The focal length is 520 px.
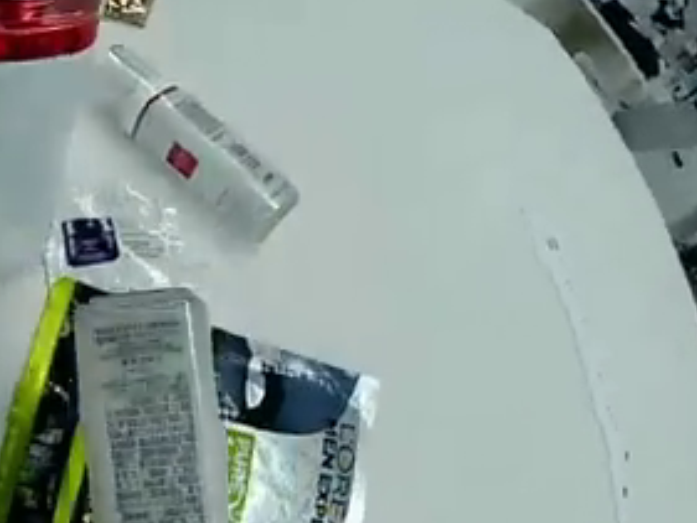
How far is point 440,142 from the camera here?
0.416m

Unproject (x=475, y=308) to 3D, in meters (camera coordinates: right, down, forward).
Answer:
(0.085, 0.028, 0.343)

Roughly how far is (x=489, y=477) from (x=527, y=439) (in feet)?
0.167

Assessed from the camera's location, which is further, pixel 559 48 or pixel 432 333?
pixel 559 48

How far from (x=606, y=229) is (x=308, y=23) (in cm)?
41.9

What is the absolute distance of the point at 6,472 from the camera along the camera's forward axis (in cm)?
14.2

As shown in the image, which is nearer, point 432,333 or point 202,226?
point 202,226

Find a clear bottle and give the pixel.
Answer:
[147,489]

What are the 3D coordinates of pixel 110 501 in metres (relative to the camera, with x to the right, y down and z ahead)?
(-0.044, 0.046, 0.084)

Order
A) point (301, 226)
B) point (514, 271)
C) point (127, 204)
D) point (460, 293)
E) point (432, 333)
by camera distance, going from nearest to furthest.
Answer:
point (127, 204)
point (301, 226)
point (432, 333)
point (460, 293)
point (514, 271)

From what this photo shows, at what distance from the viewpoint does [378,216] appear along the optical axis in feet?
1.056

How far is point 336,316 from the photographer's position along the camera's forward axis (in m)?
0.266

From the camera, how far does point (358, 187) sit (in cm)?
32.5

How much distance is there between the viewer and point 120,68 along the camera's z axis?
0.230m

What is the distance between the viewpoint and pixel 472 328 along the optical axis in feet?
1.090

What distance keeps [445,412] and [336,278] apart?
9.7cm

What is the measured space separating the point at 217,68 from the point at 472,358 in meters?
0.236

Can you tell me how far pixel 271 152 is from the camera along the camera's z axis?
29.4 cm
